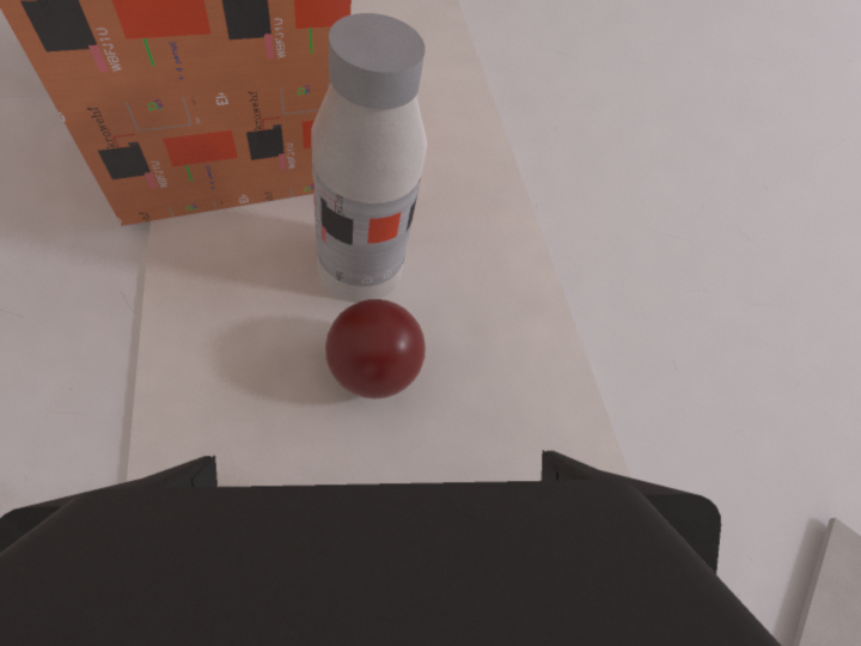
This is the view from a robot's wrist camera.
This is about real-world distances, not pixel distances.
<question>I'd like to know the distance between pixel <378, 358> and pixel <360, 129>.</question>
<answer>about 3.3 inches</answer>
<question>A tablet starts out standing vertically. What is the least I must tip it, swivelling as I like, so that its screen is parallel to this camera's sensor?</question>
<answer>about 59 deg</answer>
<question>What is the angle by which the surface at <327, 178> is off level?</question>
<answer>about 90 deg</answer>
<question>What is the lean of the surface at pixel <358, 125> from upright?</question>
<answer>about 20 deg</answer>
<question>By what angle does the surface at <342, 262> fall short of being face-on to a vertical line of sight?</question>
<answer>about 90 deg</answer>
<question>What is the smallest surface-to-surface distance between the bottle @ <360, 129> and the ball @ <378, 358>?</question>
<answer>about 0.6 inches</answer>
